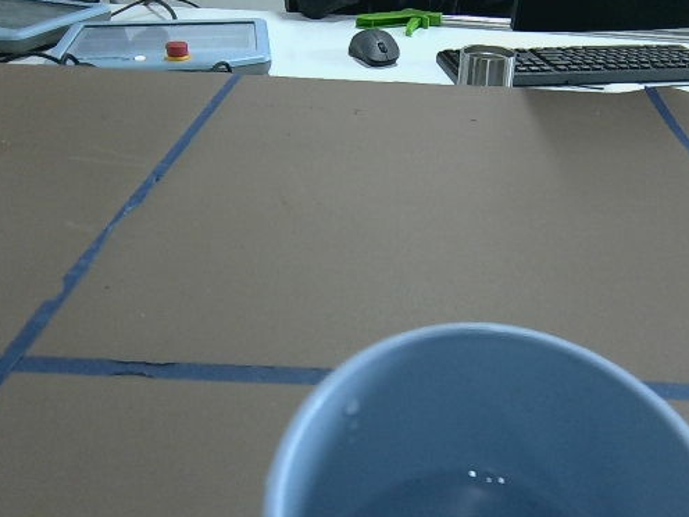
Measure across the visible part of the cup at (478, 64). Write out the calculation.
Real size ≈ 5.3 cm
Edges: (460, 63), (512, 68)
Apparent size = √((512 − 460)² + (68 − 63)²) = 52 px
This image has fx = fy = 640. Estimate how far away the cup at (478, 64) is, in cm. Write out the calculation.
Depth = focal length × real size ÷ apparent size = 640 × 5.3 ÷ 52 = 65.2 cm
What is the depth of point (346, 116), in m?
0.548
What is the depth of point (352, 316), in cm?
32.3
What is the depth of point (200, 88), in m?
0.586
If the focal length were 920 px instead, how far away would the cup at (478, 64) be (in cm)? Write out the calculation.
Depth = focal length × real size ÷ apparent size = 920 × 5.3 ÷ 52 = 93.8 cm
